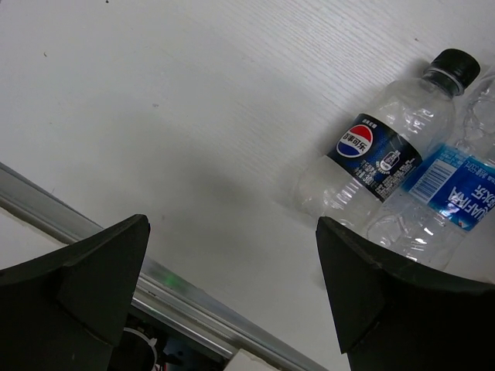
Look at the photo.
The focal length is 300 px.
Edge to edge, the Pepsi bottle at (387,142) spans 5 cm.
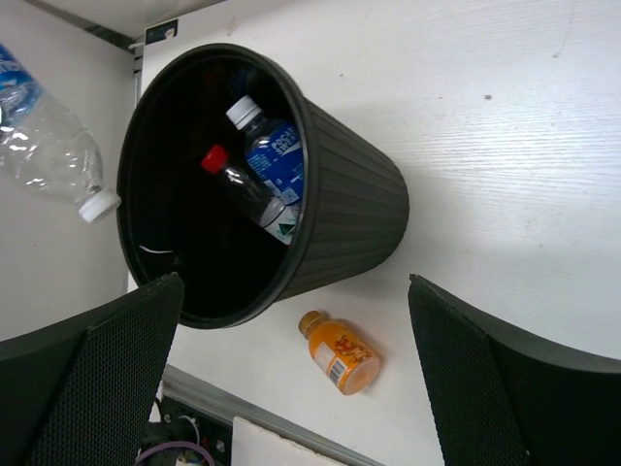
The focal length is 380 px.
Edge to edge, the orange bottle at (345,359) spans 6 cm.
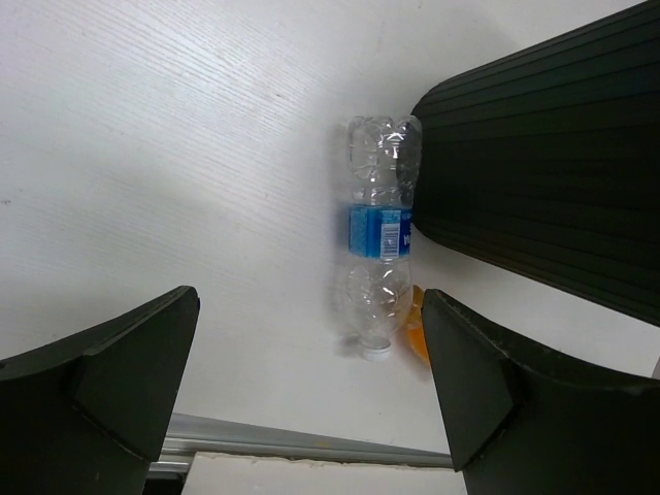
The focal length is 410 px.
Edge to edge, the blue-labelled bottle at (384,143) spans 5 cm.
